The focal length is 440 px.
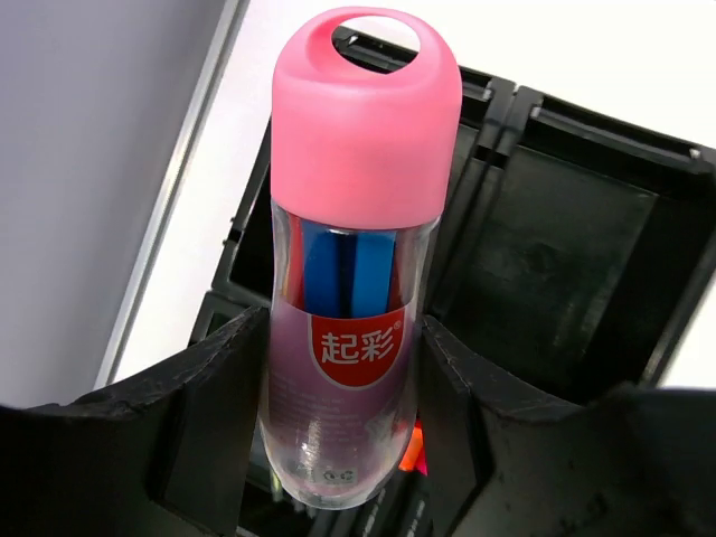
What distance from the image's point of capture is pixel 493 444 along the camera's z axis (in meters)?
0.064

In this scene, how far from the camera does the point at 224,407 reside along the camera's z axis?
0.102m

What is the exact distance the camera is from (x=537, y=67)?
289 mm

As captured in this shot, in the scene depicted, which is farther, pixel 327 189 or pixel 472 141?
pixel 472 141

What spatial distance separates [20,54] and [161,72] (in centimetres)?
10.8

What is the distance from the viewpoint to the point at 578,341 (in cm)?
29.2

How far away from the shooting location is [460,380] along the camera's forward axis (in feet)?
0.287

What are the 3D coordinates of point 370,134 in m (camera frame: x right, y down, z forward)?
(0.003, -0.029, 0.093)

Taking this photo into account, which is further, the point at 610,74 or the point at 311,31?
the point at 610,74

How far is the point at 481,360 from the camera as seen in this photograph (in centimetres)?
10.0

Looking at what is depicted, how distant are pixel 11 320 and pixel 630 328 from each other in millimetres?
402

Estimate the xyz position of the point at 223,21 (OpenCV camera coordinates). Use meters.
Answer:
(-0.105, -0.195, 0.339)

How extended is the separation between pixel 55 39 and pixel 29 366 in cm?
23.6

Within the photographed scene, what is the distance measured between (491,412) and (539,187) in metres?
0.259

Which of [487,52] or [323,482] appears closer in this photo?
[323,482]

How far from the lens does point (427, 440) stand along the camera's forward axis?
0.391ft

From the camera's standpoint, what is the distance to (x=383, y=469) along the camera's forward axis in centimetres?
13.5

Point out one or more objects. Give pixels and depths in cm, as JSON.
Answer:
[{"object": "pink tube", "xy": [366, 123], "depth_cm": 9.2}, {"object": "black tray", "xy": [581, 257], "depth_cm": 28.9}]
